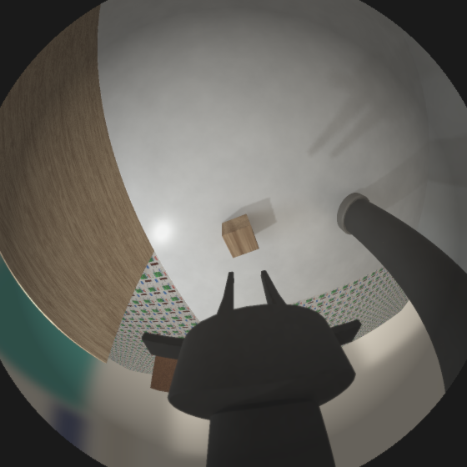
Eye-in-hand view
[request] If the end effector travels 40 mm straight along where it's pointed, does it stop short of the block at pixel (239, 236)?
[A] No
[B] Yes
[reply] [B] Yes
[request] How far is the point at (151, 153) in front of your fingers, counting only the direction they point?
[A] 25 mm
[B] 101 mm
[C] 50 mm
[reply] [B] 101 mm
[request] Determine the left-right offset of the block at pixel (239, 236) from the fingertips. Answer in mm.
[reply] 5 mm to the left.
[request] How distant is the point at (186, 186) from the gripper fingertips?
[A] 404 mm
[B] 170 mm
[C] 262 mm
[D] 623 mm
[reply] [B] 170 mm
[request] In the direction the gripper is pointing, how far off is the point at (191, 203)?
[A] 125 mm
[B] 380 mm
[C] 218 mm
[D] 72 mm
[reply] [A] 125 mm
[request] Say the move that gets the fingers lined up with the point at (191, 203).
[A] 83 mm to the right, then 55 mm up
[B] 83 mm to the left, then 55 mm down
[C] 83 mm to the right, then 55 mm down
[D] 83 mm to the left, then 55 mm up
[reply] [D] 83 mm to the left, then 55 mm up
